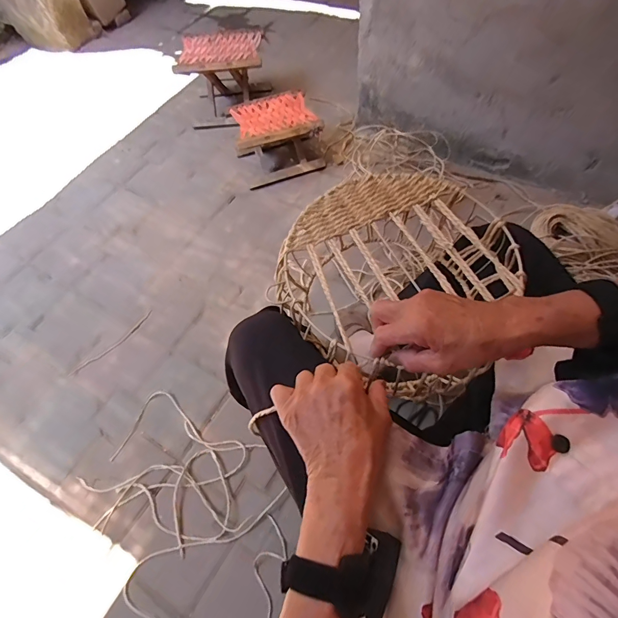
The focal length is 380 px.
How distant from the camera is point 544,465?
26.5cm

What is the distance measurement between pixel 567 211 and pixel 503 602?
44.38 inches

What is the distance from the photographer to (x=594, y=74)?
98.8 cm

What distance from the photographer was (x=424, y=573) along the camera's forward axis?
0.301 metres

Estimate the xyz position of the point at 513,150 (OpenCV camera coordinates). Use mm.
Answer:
(681, -529, 1261)

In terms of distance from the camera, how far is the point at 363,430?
1.043 feet

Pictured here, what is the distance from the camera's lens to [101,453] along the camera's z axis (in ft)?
2.882

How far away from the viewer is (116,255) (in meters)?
1.223

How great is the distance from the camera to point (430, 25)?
1.106 metres

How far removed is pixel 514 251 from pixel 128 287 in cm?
102.0

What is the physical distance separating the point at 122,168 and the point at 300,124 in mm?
743

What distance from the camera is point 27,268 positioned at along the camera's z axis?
3.969ft

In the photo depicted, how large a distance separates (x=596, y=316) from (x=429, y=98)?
1204 millimetres

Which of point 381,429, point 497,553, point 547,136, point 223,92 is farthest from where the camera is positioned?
point 223,92

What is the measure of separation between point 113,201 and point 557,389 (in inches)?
57.70

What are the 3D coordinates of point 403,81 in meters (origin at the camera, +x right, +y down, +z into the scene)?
(0.313, -0.756, 1.261)

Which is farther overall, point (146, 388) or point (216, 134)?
point (216, 134)

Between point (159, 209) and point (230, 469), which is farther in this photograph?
point (159, 209)

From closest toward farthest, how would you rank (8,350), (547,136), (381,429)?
(381,429), (8,350), (547,136)

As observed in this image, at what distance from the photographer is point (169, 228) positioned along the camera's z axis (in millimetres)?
1252

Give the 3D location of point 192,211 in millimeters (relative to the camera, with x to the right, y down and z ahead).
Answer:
(-405, -341, 1325)

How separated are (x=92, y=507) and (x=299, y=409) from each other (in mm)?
745
